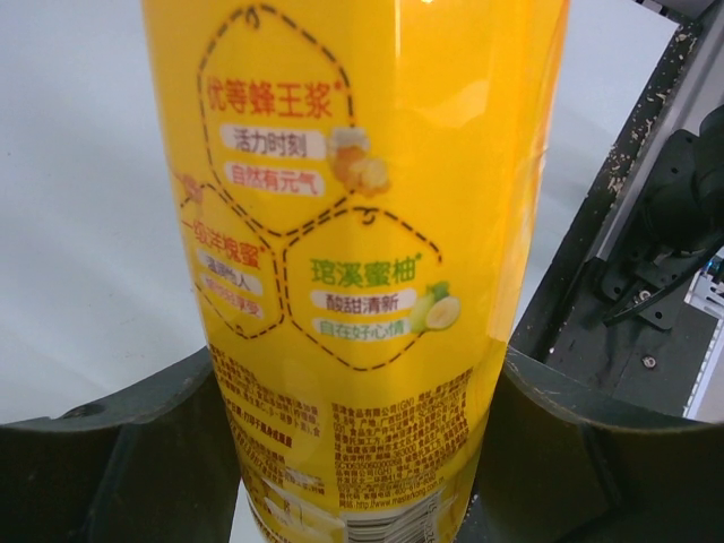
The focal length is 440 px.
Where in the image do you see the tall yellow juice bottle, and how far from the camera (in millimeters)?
(362,226), 59 millimeters

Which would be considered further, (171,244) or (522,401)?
(171,244)

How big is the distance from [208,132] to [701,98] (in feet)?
1.866

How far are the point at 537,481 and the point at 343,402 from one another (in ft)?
0.134

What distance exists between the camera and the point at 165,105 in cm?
6.3

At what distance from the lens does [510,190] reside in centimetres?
6.8

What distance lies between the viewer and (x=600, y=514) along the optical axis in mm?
63

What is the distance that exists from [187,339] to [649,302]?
0.394 meters

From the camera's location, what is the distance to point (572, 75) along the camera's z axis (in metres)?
0.454

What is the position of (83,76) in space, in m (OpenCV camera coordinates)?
(-0.275, -0.193, 0.425)

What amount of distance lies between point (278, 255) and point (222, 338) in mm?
26

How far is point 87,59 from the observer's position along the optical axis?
0.430 m

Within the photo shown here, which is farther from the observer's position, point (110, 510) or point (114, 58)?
point (114, 58)

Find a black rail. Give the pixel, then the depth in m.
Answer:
(591, 226), 0.417 m

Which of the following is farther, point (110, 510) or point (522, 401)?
point (522, 401)

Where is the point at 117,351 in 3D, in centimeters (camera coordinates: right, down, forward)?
(-20.4, 6.3, 36.0)

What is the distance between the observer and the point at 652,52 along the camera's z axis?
46.7 centimetres

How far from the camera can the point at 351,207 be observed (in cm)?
5.8

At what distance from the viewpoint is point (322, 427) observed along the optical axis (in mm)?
78
